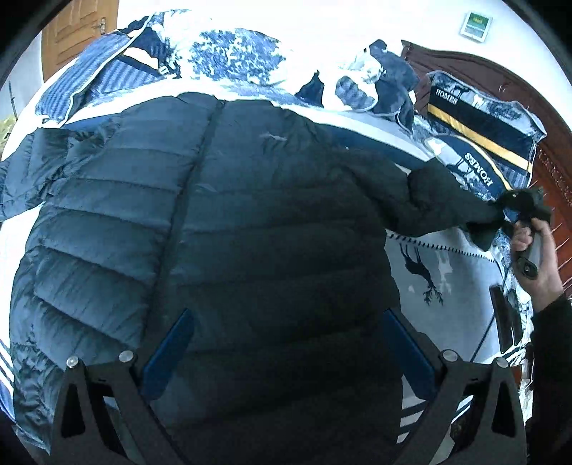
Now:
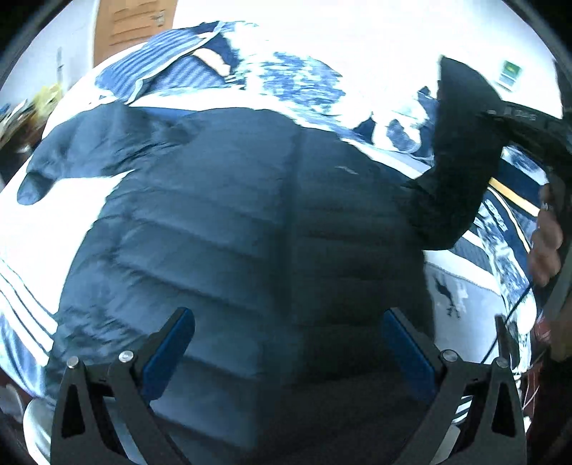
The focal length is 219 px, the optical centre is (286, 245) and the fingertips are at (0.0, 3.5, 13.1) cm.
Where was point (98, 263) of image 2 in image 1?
[24, 299]
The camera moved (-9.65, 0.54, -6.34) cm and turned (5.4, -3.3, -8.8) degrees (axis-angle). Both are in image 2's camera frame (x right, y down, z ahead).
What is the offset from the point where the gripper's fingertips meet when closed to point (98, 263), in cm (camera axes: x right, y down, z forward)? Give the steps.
In image 1: (24, 299)
Lens distortion: too large to triangulate
Depth by eye: about 17.3 cm
Right of the camera: about -20.5 cm
Down from the camera: about 2.1 cm
From the fingertips = (right, down, depth) - fingertips = (-20.5, 2.1, 17.3) - (0.0, 3.5, 13.1) = (-20.5, -1.4, 4.2) cm
Would the fingertips close on that exact spot? no
